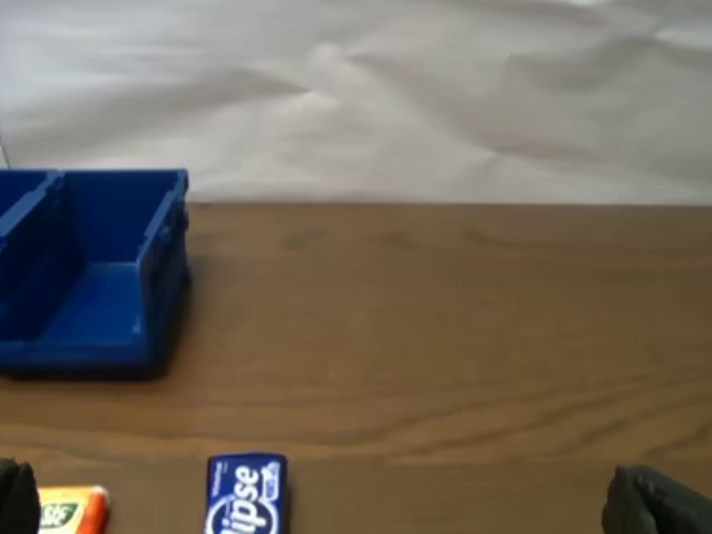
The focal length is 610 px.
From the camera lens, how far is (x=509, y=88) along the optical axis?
57.9 centimetres

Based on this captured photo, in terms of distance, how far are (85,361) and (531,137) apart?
1.488 feet

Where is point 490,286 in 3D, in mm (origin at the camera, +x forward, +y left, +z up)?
(495, -107, -16)

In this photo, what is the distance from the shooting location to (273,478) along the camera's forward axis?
285 mm

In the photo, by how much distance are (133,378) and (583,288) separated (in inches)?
13.68

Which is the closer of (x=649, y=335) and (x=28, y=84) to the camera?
(x=649, y=335)

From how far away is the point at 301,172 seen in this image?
1.999 ft

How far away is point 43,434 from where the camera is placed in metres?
0.331

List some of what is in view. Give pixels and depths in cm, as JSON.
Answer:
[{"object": "white sheet", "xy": [385, 66], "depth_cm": 56.2}]

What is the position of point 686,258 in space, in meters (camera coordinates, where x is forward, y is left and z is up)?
(0.552, -0.291, 0.007)

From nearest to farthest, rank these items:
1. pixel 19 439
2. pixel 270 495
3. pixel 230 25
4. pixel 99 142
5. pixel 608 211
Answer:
1. pixel 270 495
2. pixel 19 439
3. pixel 230 25
4. pixel 99 142
5. pixel 608 211

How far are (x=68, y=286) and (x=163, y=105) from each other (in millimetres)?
204

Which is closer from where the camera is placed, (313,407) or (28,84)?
(313,407)

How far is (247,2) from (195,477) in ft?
1.313

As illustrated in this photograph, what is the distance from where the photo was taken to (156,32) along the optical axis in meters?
0.534

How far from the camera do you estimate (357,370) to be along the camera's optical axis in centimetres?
39.4

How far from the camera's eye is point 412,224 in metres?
0.589

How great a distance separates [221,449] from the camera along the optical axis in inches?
12.91
